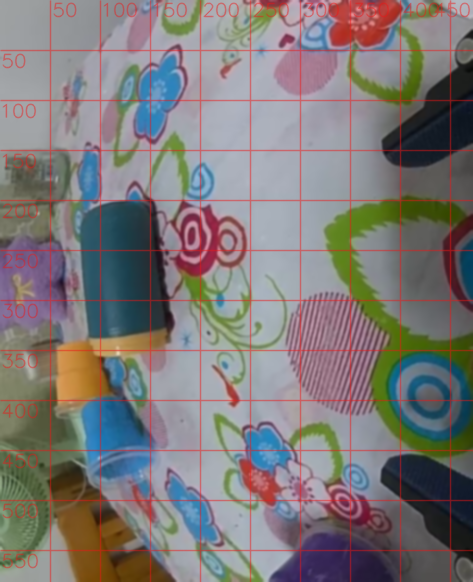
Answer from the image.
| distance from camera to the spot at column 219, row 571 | 30.8 cm. |
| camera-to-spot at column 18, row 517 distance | 39.9 cm. |
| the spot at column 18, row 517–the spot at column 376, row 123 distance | 59.8 cm. |
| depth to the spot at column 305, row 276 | 17.7 cm. |
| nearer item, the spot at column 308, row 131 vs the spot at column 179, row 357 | The spot at column 308, row 131. |
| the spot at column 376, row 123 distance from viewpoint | 13.6 cm. |
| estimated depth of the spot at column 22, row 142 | 53.0 cm. |
